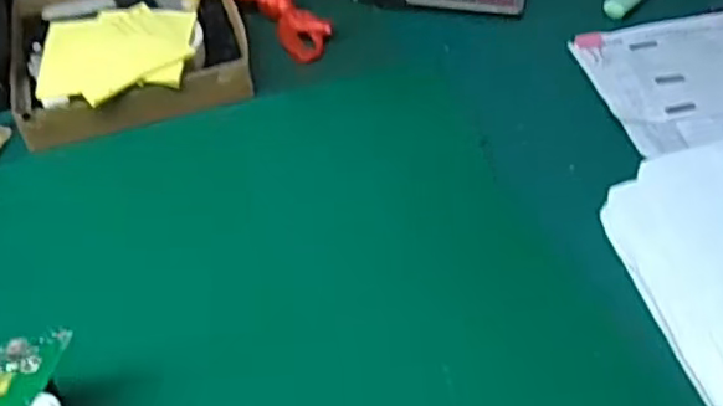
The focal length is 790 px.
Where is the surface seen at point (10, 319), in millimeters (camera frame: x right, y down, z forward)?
(-285, 94, 649)

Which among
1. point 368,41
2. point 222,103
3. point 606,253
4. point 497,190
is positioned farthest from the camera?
point 368,41

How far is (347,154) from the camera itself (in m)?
0.71

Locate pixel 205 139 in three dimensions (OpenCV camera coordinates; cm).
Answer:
(-14.2, -5.8, 71.5)

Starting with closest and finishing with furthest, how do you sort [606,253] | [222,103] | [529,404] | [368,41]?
[529,404] < [606,253] < [222,103] < [368,41]

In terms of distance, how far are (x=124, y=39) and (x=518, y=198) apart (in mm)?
399

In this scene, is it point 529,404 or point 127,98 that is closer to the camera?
point 529,404

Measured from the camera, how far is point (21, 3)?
840mm

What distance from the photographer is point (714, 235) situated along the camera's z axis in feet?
1.85

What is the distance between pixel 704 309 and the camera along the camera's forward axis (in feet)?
1.79

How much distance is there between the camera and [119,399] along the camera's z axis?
1.741 ft

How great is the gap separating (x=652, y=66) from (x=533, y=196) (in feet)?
0.69

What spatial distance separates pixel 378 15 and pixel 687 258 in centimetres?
44.0

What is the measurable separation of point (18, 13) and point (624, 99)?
0.63 m

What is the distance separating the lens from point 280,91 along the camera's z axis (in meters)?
0.77

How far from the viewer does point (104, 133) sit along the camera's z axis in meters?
0.71

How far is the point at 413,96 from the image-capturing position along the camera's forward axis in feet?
2.48

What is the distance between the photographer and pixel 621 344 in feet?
1.81

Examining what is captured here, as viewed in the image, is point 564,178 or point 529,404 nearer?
point 529,404

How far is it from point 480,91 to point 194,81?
270mm

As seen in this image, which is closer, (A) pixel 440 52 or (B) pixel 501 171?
(B) pixel 501 171

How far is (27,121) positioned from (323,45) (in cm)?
29.6

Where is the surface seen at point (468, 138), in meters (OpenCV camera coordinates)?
(0.096, -0.058, 0.708)
